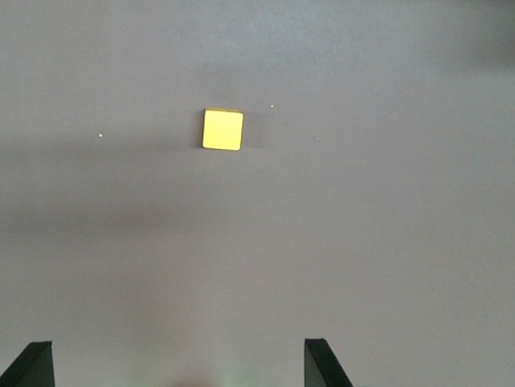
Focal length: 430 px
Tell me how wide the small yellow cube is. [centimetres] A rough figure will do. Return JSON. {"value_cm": 5}
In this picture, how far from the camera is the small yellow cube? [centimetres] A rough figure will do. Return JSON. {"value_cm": 57}
